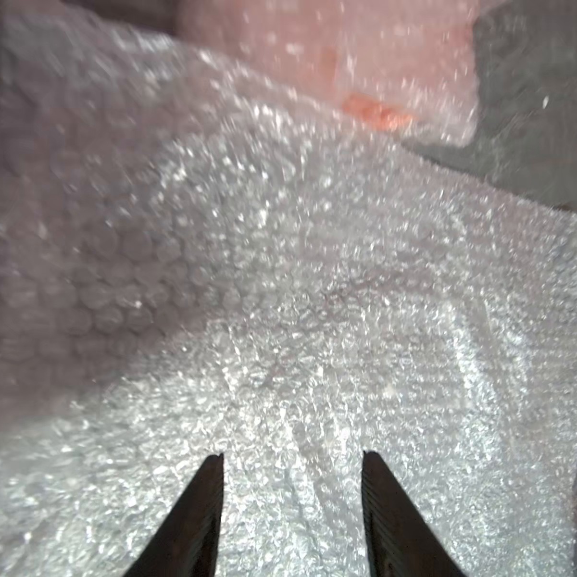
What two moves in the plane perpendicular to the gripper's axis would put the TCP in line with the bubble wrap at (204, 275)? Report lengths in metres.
0.041 m to the left, 0.024 m up
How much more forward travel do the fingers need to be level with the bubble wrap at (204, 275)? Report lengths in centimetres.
7.4 cm
